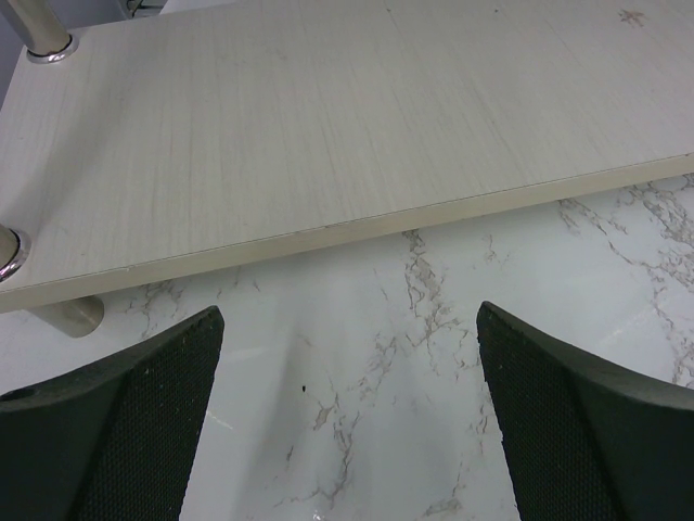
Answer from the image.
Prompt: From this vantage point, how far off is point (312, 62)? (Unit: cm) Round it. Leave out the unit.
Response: 25

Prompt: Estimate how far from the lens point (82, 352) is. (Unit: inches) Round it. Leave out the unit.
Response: 9

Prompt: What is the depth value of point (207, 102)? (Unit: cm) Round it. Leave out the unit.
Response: 24

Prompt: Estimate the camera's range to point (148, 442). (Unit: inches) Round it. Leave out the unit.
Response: 4

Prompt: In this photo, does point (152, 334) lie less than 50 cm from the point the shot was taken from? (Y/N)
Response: Y

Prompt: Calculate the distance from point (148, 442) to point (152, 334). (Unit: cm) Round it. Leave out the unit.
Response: 15

